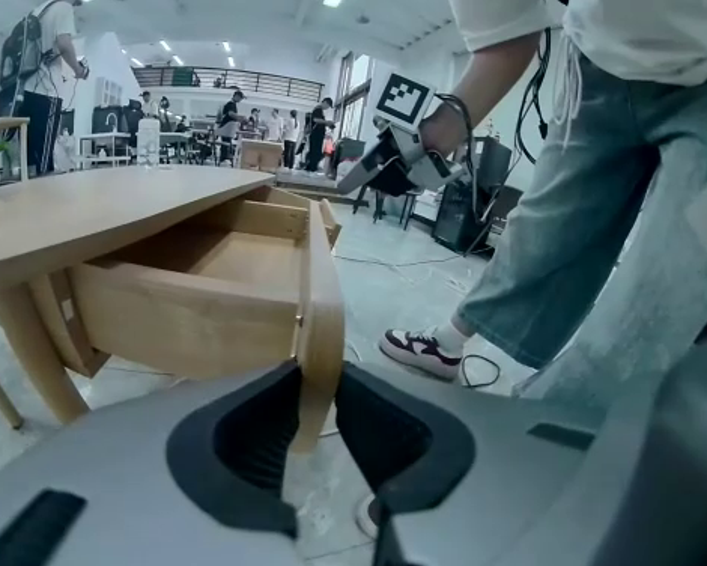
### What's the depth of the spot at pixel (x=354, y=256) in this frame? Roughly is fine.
Around 153 centimetres

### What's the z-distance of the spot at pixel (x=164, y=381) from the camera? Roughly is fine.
Around 41 centimetres

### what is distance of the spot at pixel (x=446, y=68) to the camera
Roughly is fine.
Around 219 centimetres

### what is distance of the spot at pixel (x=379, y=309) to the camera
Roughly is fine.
Around 103 centimetres

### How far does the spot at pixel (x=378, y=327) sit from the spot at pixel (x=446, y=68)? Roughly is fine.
Around 348 centimetres

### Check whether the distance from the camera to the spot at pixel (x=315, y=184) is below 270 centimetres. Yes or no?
No

